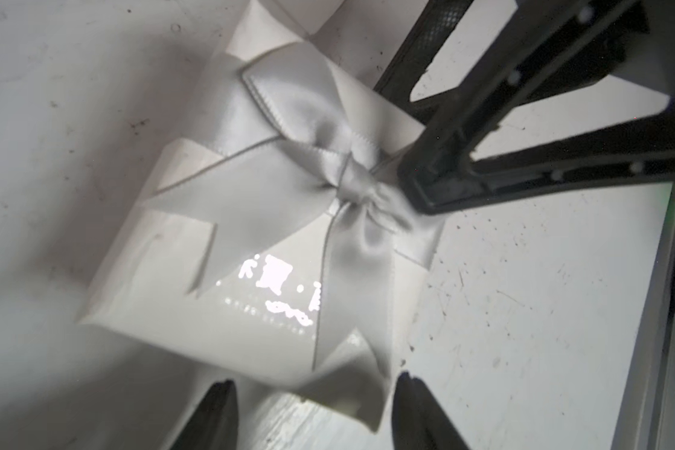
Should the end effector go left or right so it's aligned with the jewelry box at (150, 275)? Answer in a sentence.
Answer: Horizontally, the jewelry box at (150, 275) is offset from the gripper to the left.
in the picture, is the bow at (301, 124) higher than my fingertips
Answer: Yes.
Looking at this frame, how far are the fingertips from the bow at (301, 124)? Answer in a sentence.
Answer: The distance from the fingertips to the bow at (301, 124) is 5.9 cm.
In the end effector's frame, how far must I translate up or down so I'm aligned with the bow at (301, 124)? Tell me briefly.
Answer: Move the gripper 5.5 cm up.
